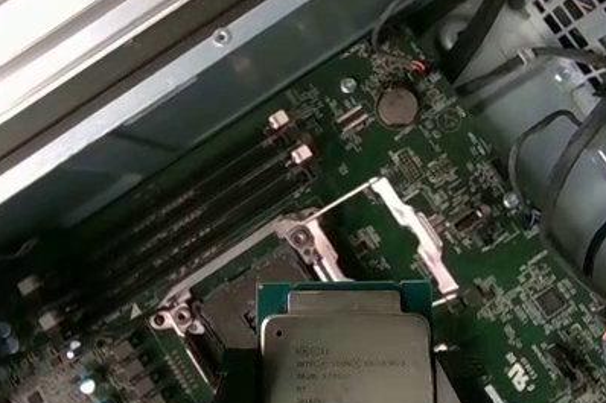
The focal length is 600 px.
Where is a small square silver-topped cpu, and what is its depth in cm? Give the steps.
Position in the image: (347, 374)
Edges: (264, 392), (433, 392)
Size in pixels = 433 - 264 = 169 px
Real size: about 4.0 cm
Depth = focal length * real size / size in pixels = 600 * 4.0 / 169 = 14.2 cm
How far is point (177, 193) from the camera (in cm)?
31.0
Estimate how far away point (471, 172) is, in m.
0.307
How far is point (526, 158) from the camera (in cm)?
31.8
